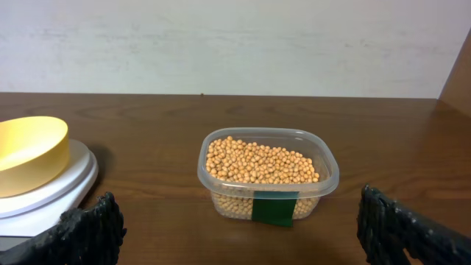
* **the white scale at column 32, row 210 L-R distance from jaws:** 22.8 cm to the left
* **left/right shift for the yellow bowl at column 33, row 135:** 27.6 cm to the left
* **measured depth of the white scale at column 32, row 210:** 26.7 cm
* **gripper advance to level with the yellow bowl at column 33, row 135:** 21.9 cm
